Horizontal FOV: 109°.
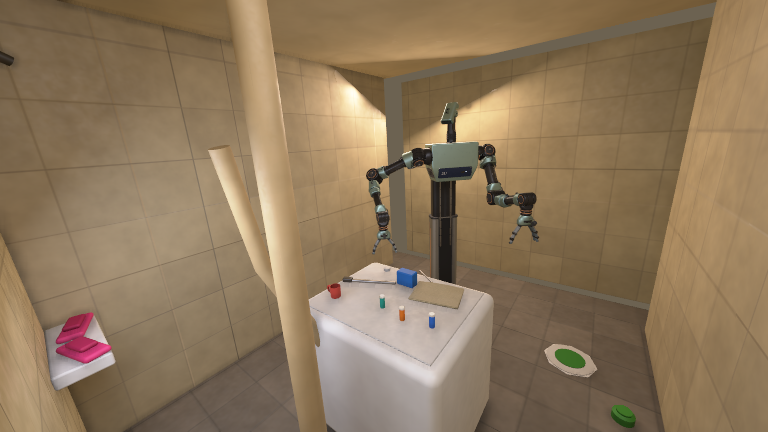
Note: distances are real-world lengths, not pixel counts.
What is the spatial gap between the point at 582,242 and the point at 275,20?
3097mm

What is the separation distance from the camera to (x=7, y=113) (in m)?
1.166

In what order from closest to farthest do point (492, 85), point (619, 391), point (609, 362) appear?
1. point (619, 391)
2. point (609, 362)
3. point (492, 85)

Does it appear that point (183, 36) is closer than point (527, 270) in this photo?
Yes

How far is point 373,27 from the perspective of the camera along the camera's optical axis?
1713mm

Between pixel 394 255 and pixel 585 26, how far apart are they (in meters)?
2.977

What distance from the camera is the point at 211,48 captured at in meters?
1.726

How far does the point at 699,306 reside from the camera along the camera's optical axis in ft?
4.065

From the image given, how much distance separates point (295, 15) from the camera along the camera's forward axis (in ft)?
4.923

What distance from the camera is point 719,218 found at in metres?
1.168

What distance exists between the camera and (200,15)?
1442mm

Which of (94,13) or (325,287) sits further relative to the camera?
(325,287)

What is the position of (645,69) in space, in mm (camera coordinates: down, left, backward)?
(-1146, -2046, -2155)

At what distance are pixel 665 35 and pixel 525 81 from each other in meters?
0.951

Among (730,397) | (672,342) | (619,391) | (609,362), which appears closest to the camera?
(730,397)

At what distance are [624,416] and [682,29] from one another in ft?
8.631

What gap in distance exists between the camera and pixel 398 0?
4.604 feet

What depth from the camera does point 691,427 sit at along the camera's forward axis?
3.767 feet

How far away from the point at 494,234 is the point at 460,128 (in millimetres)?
1281

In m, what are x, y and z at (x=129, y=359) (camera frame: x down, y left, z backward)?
(0.824, 1.462, -1.582)

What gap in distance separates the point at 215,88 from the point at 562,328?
3.103 metres

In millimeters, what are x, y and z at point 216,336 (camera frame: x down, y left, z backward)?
(854, 1187, -1951)

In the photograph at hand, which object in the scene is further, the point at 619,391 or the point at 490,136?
the point at 490,136
